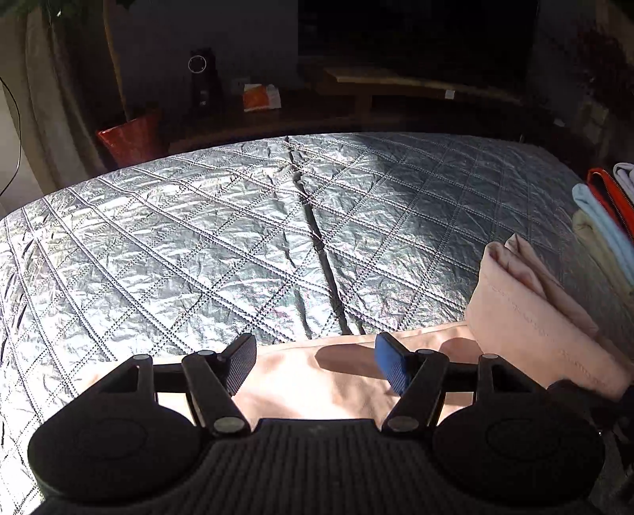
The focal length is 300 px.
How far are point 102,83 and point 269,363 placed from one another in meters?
1.001

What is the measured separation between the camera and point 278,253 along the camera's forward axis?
0.886ft

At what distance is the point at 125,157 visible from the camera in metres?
0.736

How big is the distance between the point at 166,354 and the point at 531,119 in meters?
1.465

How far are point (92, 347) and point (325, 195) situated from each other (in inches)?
11.39

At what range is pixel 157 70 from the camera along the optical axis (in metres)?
0.709

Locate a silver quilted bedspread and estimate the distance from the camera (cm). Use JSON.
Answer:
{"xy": [198, 246], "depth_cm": 27.9}

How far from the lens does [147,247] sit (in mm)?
278

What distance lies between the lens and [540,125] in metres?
0.938

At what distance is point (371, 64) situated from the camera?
0.831m

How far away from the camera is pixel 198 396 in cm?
6.9

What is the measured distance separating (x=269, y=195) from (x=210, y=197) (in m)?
0.074

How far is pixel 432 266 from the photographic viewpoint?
10.38 inches

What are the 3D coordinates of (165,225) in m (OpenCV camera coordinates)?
(-0.169, -0.049, 0.299)

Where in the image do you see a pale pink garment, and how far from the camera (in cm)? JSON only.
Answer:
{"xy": [317, 388], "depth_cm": 18.8}

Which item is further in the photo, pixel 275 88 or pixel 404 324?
pixel 275 88

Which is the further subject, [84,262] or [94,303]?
[84,262]

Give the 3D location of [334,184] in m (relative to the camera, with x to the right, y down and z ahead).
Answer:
(0.023, -0.104, 0.350)

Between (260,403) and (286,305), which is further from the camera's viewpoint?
(286,305)
